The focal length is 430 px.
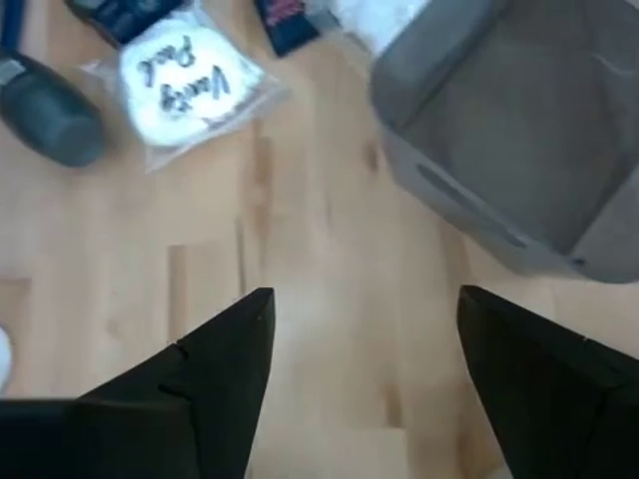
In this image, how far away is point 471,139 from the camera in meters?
0.256

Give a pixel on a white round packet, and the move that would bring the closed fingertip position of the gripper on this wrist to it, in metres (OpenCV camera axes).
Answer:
(184,87), offset (-0.094, -0.107, 0.148)

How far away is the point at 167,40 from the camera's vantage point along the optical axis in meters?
0.260

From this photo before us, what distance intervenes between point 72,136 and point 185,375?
0.233 metres

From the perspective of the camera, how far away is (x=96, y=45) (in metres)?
0.299

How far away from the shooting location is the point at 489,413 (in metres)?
0.091

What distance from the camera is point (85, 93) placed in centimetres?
29.3

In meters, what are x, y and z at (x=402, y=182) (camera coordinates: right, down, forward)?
(0.049, -0.033, 0.252)

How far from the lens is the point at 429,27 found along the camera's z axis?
196mm

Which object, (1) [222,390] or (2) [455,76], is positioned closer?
(1) [222,390]

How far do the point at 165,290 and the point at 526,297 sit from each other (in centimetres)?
21.0

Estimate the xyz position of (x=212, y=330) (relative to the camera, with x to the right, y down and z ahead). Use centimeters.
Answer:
(-1.9, 1.7, 8.0)

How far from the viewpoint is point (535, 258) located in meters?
0.199

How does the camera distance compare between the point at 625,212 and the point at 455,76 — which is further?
the point at 455,76

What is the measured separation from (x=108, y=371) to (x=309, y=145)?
180mm

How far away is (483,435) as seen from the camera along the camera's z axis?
230 mm

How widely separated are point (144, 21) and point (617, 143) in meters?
0.299

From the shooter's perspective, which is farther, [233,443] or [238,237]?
[238,237]
